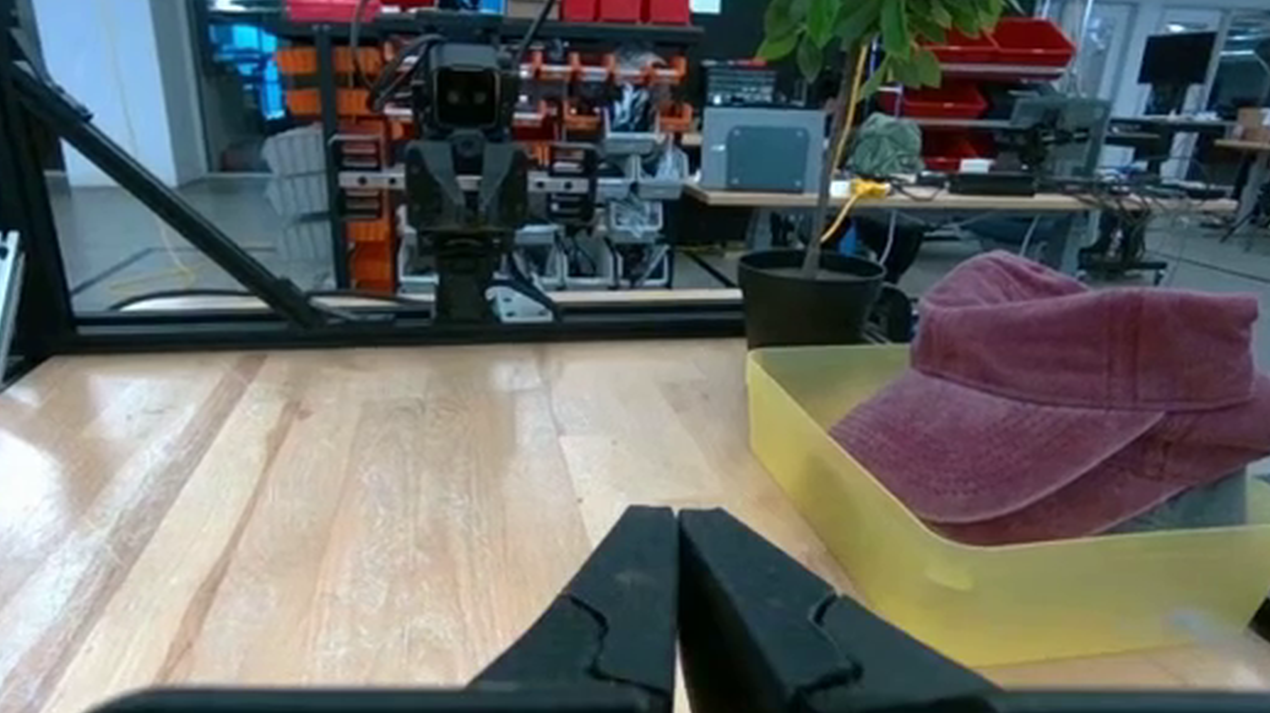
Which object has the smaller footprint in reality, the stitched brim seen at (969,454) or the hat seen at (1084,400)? the stitched brim
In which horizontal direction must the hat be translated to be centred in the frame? left
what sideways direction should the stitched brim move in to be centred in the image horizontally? left
